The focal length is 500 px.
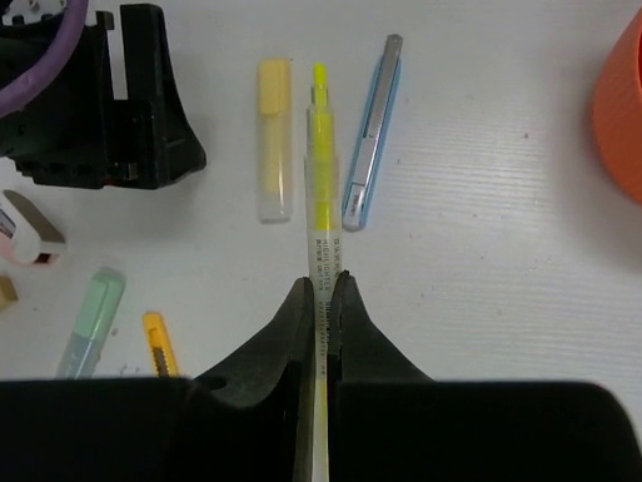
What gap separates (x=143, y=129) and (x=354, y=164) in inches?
5.50

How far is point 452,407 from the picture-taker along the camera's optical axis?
0.032 metres

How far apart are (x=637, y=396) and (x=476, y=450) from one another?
331 mm

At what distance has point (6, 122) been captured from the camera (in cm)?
22.2

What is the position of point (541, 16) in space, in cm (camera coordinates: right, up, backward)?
(15.3, 15.6, -32.9)

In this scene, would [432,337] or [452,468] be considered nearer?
[452,468]

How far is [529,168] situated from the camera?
320mm

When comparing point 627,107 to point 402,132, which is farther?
point 402,132

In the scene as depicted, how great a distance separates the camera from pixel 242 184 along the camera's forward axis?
1.187 feet

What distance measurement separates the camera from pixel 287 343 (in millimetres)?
93

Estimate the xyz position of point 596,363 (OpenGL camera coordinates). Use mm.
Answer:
(171, -76, -299)

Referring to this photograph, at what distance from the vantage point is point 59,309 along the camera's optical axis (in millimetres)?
382

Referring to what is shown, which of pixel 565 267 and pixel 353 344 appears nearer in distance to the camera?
pixel 353 344

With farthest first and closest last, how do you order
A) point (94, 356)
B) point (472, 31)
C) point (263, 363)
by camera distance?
point (94, 356), point (472, 31), point (263, 363)

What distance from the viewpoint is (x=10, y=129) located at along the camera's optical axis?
0.227m

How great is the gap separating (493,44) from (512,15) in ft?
0.082

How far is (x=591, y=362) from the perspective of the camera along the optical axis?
0.300 m

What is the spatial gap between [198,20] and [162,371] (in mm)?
266

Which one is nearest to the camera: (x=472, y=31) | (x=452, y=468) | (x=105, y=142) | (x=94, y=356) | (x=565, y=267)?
(x=452, y=468)

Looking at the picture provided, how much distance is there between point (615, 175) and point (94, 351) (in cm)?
36.6

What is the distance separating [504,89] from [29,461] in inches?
13.82

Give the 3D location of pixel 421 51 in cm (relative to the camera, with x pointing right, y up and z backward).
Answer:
(7.1, 13.5, -34.4)

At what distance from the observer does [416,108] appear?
34.1cm
